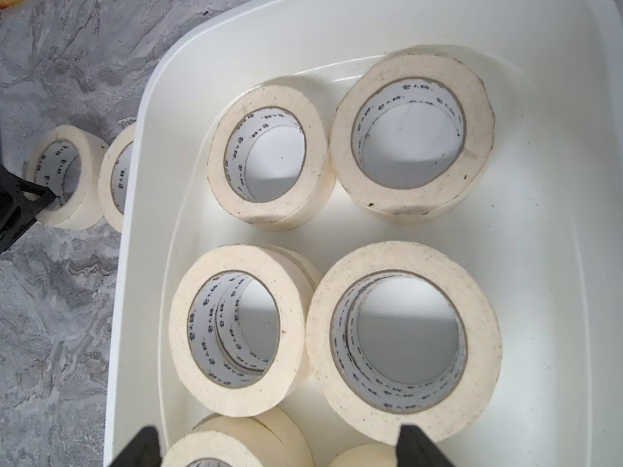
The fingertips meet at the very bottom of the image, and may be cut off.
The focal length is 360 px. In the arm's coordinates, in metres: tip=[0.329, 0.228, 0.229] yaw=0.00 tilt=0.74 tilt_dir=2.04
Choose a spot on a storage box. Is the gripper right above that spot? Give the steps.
Storage box: at (621, 95)
Going straight down, the gripper lands at: (387, 358)
Error right in the image ≈ 0.130 m
Error up in the image ≈ 0.134 m
Image right, in the arm's axes = (cos(yaw), sin(yaw)) = (cos(0.00), sin(0.00)) = (1.000, 0.000)
Image up, in the arm's axes = (-sin(yaw), cos(yaw)) = (0.000, 1.000)
Move = error right * image right + error up * image up = 0.130 * (1.000, 0.000) + 0.134 * (0.000, 1.000) = (0.130, 0.134) m
New position = tip + move = (0.329, 0.228) + (0.130, 0.134) = (0.459, 0.362) m
Length of the move = sqrt(0.130^2 + 0.134^2) = 0.187 m
Lined up (within 0.02 m)? 0.187 >= 0.02, so no
